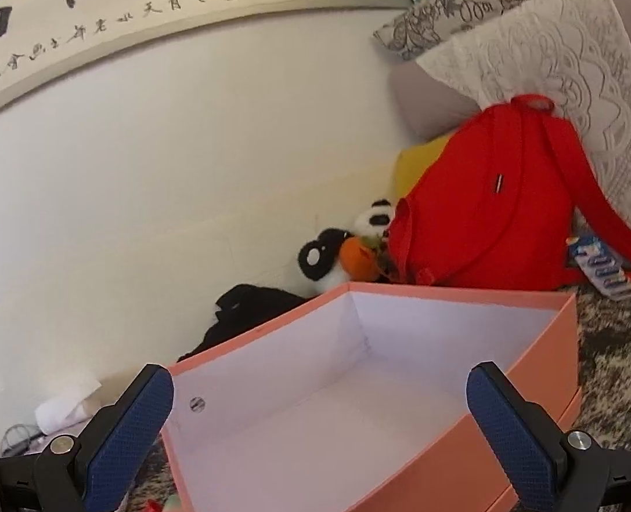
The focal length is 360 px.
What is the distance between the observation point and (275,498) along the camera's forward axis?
0.297 m

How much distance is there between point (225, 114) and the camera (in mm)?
852

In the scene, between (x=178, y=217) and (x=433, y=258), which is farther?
(x=178, y=217)

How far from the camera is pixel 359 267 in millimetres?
751

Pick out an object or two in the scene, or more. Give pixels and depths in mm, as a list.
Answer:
- red backpack (491, 214): 558 mm

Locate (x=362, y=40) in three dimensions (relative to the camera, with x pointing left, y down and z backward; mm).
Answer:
(-153, -717, -1021)

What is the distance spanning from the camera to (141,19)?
76.3cm

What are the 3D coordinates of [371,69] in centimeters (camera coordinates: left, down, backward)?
(-17.7, -60.2, -102.6)

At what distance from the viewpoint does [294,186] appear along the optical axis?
923 millimetres

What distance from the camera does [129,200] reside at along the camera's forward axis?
2.502 ft

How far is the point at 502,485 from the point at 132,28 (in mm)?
1177

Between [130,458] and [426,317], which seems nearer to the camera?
[130,458]

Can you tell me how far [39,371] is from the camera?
0.658m

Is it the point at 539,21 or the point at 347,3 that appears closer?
the point at 539,21

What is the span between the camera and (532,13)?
1.705 ft

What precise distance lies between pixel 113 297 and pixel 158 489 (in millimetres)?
525

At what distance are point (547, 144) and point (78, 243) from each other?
104.9 centimetres

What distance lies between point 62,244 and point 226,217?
421 mm
